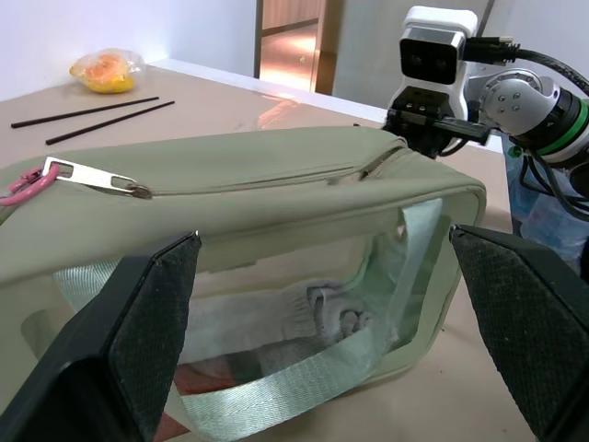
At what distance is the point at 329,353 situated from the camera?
20.1 cm

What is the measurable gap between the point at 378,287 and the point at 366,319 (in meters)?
0.020

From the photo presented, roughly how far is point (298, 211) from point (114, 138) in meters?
0.435

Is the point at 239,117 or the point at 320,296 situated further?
the point at 239,117

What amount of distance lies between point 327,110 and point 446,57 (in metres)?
0.446

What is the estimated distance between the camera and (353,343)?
20.8 centimetres

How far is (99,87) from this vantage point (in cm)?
58.1

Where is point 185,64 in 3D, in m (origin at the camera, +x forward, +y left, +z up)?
(0.792, 0.246, 0.345)

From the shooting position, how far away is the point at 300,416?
22.2cm

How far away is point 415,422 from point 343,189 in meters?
0.167

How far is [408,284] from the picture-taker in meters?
0.218

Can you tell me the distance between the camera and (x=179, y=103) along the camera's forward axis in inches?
24.12

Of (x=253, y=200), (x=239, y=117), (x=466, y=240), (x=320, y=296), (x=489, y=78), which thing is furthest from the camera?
(x=239, y=117)

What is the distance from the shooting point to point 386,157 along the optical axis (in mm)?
206

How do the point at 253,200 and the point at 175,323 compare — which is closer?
the point at 175,323

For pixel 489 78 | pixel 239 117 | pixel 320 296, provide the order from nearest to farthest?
pixel 320 296 < pixel 489 78 < pixel 239 117

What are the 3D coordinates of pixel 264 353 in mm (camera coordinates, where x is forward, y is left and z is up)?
(207, 19, -76)

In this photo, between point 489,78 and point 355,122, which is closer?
point 489,78

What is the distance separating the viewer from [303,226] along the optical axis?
0.148 metres

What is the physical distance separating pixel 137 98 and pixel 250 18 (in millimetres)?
626

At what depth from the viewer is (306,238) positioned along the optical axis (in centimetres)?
15.1

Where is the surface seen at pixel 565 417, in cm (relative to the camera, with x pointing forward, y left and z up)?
(6.1, -4.6, -3.4)

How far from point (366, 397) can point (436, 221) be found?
0.425 feet
